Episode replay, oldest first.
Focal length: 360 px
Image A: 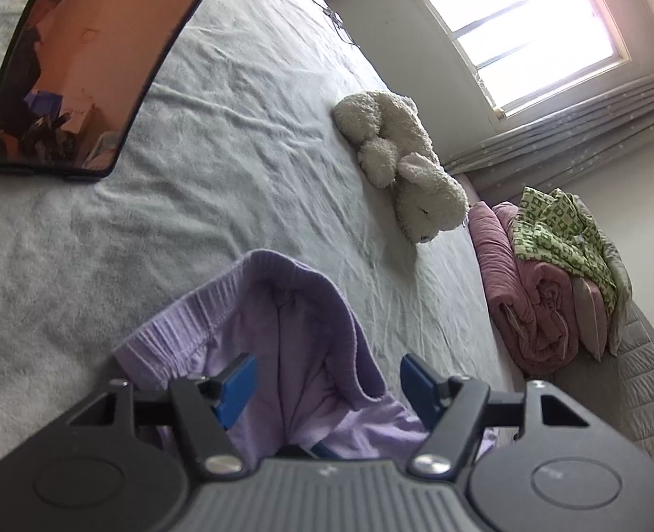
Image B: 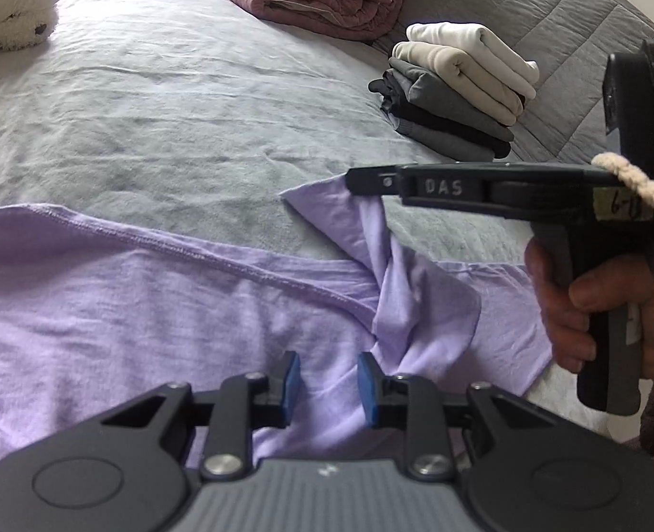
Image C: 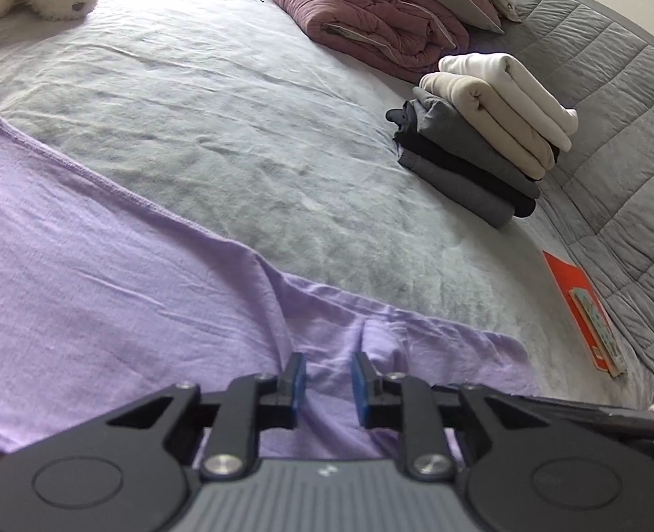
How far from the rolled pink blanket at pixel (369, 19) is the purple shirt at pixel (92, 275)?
95.6 centimetres
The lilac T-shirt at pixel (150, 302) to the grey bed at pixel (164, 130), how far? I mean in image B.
16.8 centimetres
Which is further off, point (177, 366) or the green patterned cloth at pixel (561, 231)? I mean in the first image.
the green patterned cloth at pixel (561, 231)
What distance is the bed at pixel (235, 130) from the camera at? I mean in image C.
30.3 centimetres
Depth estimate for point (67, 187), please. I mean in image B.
17.1 centimetres
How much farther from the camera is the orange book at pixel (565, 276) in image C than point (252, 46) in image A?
15.3 centimetres
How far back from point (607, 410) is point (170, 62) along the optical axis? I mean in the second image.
20.8 centimetres
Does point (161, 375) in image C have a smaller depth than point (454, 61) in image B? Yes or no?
yes
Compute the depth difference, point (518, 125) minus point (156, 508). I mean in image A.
212.7 centimetres
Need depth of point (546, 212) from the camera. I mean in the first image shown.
117.7 centimetres
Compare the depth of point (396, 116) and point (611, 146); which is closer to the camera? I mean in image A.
point (396, 116)
